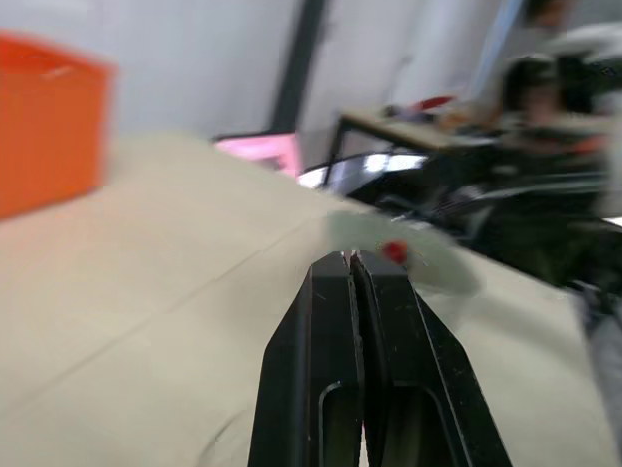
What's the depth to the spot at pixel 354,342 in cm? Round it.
I'd estimate 6 centimeters.

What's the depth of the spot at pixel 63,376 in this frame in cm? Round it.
Somewhere near 26 centimeters.

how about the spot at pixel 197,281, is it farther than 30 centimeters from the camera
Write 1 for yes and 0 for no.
1

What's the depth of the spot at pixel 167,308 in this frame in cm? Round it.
Maybe 35 centimeters.

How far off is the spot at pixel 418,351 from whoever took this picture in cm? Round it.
Close to 6 centimeters.

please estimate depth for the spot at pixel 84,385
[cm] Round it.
About 26 centimeters from the camera.

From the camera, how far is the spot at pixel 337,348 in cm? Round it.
Roughly 6 centimeters.

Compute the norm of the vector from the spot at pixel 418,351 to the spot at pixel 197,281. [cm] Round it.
My estimate is 36 centimeters.

